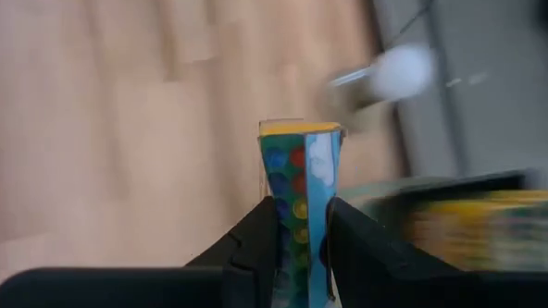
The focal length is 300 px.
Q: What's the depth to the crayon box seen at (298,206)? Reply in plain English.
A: The depth of the crayon box seen at (298,206) is 0.093m.
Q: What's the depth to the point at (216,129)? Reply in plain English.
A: The depth of the point at (216,129) is 0.394m.
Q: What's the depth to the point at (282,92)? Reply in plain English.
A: The depth of the point at (282,92) is 0.421m.
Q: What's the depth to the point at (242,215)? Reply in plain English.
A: The depth of the point at (242,215) is 0.391m.
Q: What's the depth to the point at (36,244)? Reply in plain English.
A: The depth of the point at (36,244) is 0.333m.
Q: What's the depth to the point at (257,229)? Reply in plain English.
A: The depth of the point at (257,229) is 0.076m.
